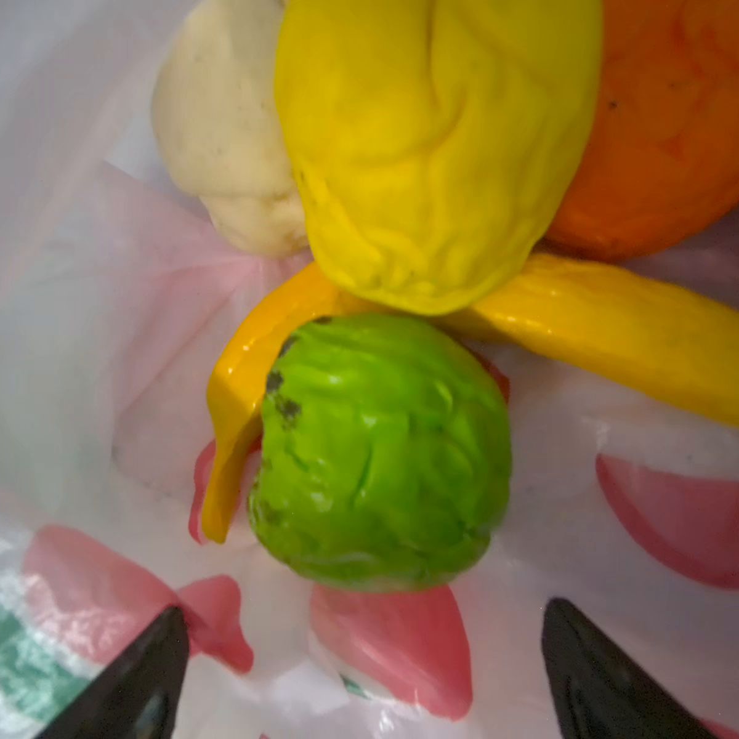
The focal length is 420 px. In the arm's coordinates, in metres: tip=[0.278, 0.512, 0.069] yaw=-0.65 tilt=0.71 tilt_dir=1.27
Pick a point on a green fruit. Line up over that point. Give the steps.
Green fruit: at (380, 494)
Where the gripper would land: (395, 573)
Offset right in the picture ≈ 0.009 m, after correcting for the viewing angle (in raw pixels, the point is left of the landing spot)
Offset up in the picture ≈ 0.027 m
Picture right, in the arm's axes = (cos(yaw), sin(yaw)) = (cos(-0.65), sin(-0.65)) = (0.796, -0.605)
Picture up, in the arm's axes = (-sin(yaw), cos(yaw)) = (0.605, 0.796)
Move = offset right × picture right + offset up × picture up = 0.009 × (0.796, -0.605) + 0.027 × (0.605, 0.796) = (0.023, 0.016) m
New position = tip + move = (0.278, 0.512) + (0.023, 0.016) = (0.301, 0.528) m
Distance to move = √(0.023² + 0.016²) = 0.028 m
Lined up to begin with (within 0.02 m)? 0.028 ≥ 0.02, so no
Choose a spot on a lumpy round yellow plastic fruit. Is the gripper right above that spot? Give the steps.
Lumpy round yellow plastic fruit: at (438, 98)
Where the gripper would land: (395, 573)
Offset right in the picture ≈ 0.026 m
Offset up in the picture ≈ 0.089 m
Picture right, in the arm's axes = (cos(yaw), sin(yaw)) = (cos(-0.65), sin(-0.65)) = (0.796, -0.605)
Picture up, in the arm's axes = (-sin(yaw), cos(yaw)) = (0.605, 0.796)
Move = offset right × picture right + offset up × picture up = 0.026 × (0.796, -0.605) + 0.089 × (0.605, 0.796) = (0.075, 0.055) m
New position = tip + move = (0.278, 0.512) + (0.075, 0.055) = (0.353, 0.567) m
Distance to move = √(0.075² + 0.055²) = 0.093 m
Lined up (within 0.02 m)? 0.093 ≥ 0.02, so no
